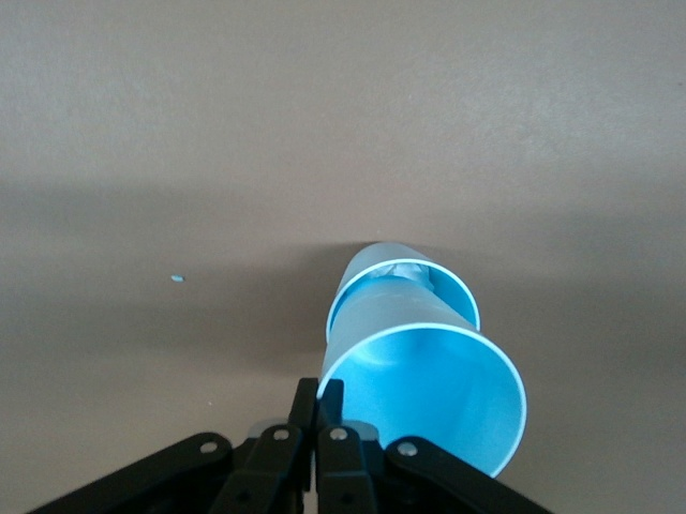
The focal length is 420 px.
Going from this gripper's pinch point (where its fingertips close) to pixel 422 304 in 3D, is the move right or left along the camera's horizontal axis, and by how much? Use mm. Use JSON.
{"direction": "right", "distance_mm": 40}

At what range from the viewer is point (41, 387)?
290mm

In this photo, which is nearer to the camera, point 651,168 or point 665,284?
point 651,168

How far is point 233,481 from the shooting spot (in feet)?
0.298

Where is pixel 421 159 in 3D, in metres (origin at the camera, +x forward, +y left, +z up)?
(0.268, -0.049, 0.066)

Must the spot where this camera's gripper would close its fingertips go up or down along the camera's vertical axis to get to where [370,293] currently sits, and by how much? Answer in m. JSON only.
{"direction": "up", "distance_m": 0.047}

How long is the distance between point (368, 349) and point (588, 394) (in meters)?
0.194

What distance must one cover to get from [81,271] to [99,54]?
13.5 centimetres

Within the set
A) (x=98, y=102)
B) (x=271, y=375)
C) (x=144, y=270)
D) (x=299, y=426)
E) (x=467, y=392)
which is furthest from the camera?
(x=271, y=375)

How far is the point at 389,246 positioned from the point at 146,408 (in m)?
0.210

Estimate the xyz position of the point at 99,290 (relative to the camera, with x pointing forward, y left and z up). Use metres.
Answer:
(0.276, 0.165, -0.019)

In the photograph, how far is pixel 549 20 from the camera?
0.827 feet

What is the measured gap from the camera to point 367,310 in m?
0.171

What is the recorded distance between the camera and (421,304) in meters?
0.163

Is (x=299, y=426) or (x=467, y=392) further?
(x=467, y=392)

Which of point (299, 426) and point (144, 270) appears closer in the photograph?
point (299, 426)

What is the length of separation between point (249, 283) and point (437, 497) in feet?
0.683

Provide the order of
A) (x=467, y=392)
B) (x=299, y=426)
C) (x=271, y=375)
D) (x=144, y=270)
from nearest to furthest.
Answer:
1. (x=299, y=426)
2. (x=467, y=392)
3. (x=144, y=270)
4. (x=271, y=375)

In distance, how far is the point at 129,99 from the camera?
9.79 inches

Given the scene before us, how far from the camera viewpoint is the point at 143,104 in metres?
0.250

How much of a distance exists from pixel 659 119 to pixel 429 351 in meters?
0.220

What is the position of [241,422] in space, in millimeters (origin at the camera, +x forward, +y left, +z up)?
(306, 77, -119)

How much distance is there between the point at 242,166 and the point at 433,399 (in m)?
0.178

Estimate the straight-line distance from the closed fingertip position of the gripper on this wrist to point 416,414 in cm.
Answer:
5.3

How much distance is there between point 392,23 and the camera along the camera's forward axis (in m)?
0.247

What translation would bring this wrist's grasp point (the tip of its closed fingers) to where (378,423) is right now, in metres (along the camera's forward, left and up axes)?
(0.025, -0.025, -0.012)

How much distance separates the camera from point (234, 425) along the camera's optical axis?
1.004ft
